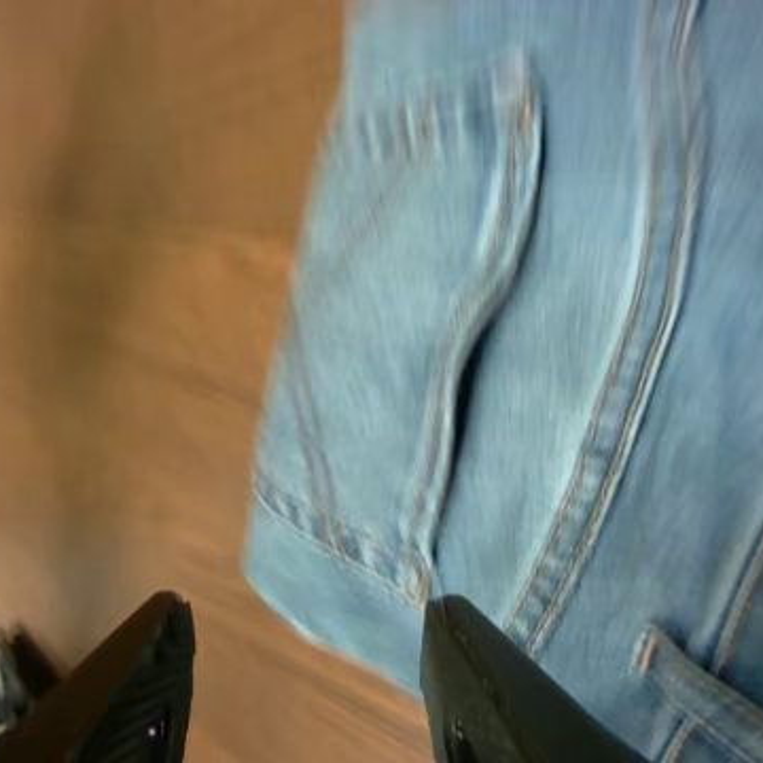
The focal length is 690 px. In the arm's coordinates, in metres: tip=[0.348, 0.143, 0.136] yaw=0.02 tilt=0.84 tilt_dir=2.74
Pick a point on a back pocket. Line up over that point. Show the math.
Back pocket: pixel (427, 183)
Where the gripper would land: (669, 459)
Offset right in the image ≈ -0.091 m
Offset up in the image ≈ 0.088 m
Image right, in the arm's axes = (cos(yaw), sin(yaw)) = (cos(0.02), sin(0.02)) = (1.000, 0.020)
Image up, in the arm's axes = (-sin(yaw), cos(yaw)) = (-0.020, 1.000)
Move = offset right · image right + offset up · image up = -0.091 · (1.000, 0.020) + 0.088 · (-0.020, 1.000) = (-0.093, 0.086) m
Target = tip + move = (0.348, 0.143) + (-0.093, 0.086) = (0.255, 0.229) m
Length of the move = √((-0.093)² + 0.086²) = 0.127 m
Lined up to begin with (within 0.02 m)? 0.127 ≥ 0.02, so no
